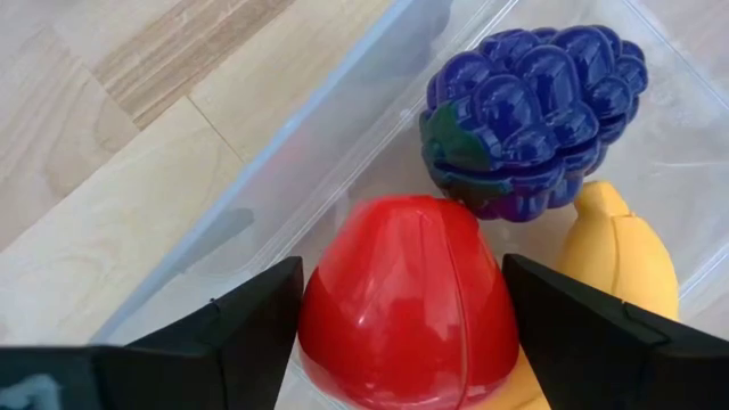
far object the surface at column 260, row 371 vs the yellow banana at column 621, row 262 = yellow banana at column 621, row 262
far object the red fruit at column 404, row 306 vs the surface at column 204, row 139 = surface at column 204, row 139
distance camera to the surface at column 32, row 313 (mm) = 126
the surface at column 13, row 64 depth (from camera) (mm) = 116
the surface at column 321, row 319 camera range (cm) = 8.2
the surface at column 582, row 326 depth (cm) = 7.2
